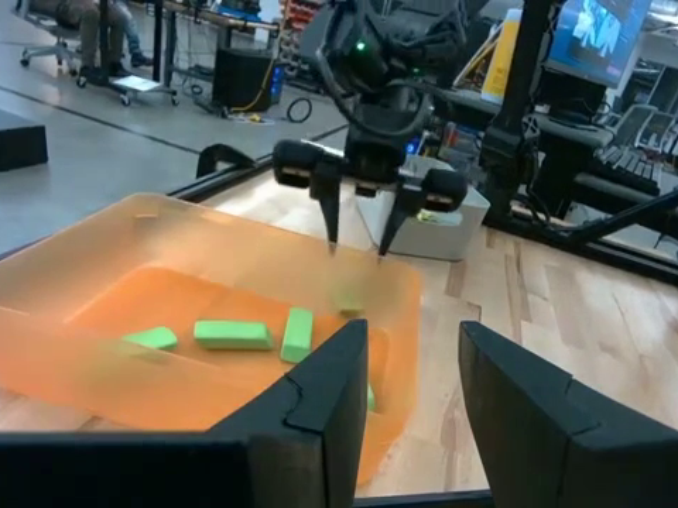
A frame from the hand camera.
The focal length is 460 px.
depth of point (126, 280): 37.4 centimeters
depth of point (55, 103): 277.7 centimeters
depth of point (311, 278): 37.8 centimeters
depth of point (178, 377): 23.7 centimeters
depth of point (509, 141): 63.0 centimeters
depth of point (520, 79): 60.1 centimeters
